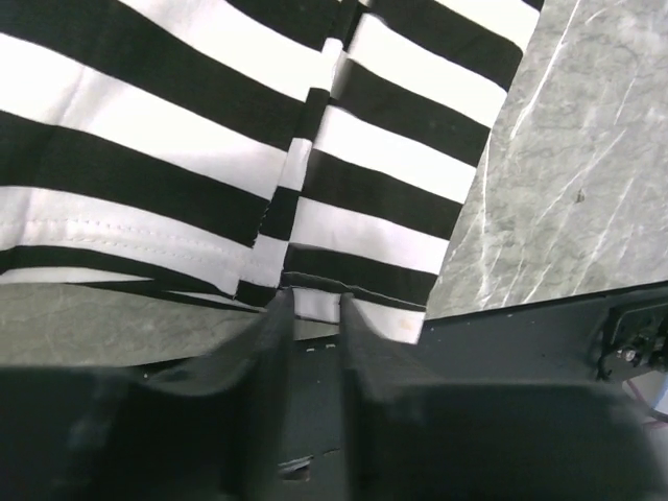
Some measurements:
Operator: Find the distance between pixel (538, 208) and the camera. (Unit: cm) Number only.
Robot: 24.9
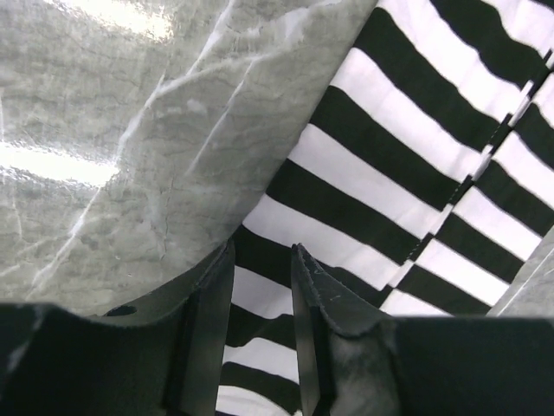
Operator: Find the distance between pixel (155, 153) and the camera. (Unit: cm) Number only.
Robot: 15.1
